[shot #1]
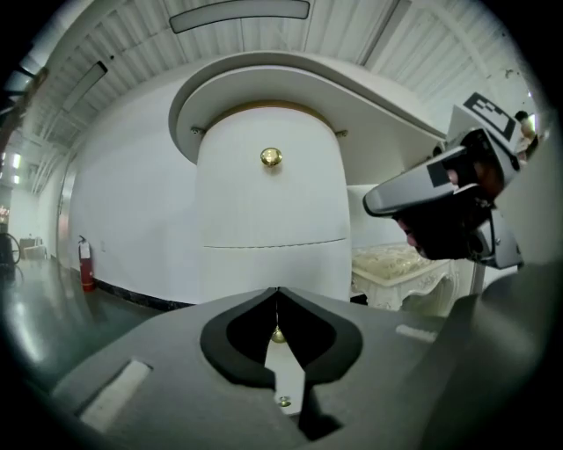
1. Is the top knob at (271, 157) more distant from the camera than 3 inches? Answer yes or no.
Yes
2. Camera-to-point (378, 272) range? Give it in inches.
8.9 inches
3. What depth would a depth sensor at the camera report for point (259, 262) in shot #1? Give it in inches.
6.2 inches
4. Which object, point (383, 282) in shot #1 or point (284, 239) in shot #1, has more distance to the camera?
Point (383, 282) in shot #1
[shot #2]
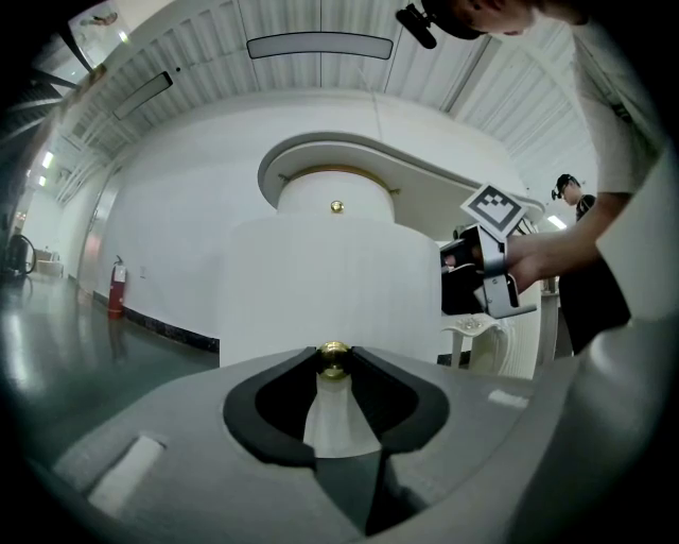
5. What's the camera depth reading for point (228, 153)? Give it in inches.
37.5 inches
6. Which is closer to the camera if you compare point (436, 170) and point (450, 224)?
Point (436, 170)
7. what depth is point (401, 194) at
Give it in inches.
18.3 inches
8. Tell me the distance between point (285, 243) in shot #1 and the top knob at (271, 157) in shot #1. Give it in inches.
4.3 inches
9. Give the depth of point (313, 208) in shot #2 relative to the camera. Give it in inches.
13.3 inches
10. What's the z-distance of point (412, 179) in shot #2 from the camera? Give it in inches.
15.2 inches
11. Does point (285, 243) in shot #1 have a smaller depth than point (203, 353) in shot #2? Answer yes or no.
Yes
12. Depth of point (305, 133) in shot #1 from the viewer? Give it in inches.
7.4 inches
